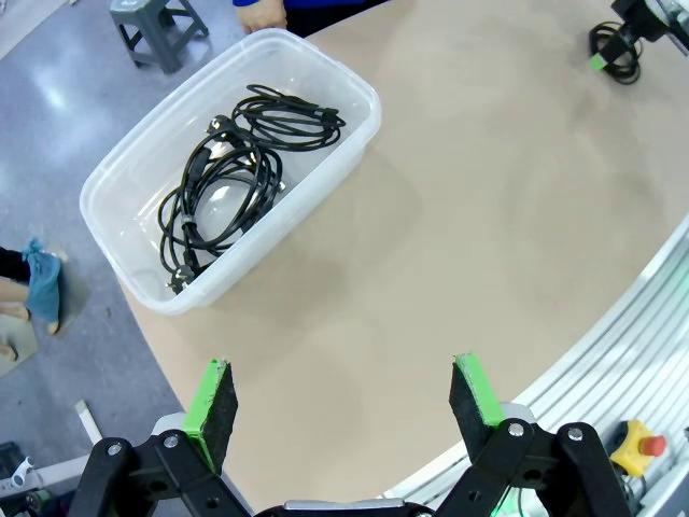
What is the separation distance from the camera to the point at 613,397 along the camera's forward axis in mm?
550

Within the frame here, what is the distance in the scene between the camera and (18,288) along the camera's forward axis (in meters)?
1.159

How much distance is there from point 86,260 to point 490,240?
1621mm

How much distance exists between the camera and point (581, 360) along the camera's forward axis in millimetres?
568

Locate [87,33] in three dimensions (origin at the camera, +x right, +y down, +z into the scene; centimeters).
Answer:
(-161.1, -146.0, 176.3)

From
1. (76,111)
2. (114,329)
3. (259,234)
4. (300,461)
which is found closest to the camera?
(259,234)

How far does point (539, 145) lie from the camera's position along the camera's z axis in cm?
49.3

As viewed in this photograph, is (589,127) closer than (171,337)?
No

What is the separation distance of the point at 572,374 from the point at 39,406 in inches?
77.34

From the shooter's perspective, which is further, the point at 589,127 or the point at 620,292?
the point at 589,127

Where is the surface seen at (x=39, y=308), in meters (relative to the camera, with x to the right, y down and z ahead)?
(-1.273, 0.180, 1.276)

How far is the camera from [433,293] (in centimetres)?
45.6

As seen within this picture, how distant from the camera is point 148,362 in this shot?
133.7 cm

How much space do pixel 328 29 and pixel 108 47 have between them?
196.7 cm

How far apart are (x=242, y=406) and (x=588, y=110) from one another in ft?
2.186

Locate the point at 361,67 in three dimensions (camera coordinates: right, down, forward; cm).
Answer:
(2.7, -29.6, 53.3)

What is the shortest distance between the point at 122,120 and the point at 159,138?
1.525 meters

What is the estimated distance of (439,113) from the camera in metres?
0.509

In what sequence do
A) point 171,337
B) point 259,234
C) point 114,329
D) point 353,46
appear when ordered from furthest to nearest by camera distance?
point 114,329, point 353,46, point 171,337, point 259,234

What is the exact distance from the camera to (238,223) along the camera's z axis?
397 mm

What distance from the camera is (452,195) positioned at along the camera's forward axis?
48.1 centimetres

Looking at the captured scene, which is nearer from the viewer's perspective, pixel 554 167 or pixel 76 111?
pixel 554 167

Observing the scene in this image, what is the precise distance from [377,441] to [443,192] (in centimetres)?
31.6
